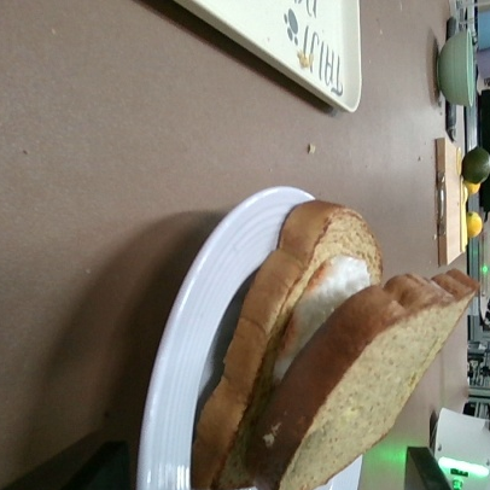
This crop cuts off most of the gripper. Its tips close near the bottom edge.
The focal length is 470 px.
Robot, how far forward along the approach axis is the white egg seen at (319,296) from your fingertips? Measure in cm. Approx. 4.7 cm
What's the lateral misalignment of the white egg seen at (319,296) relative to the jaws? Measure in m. Right by 0.019 m
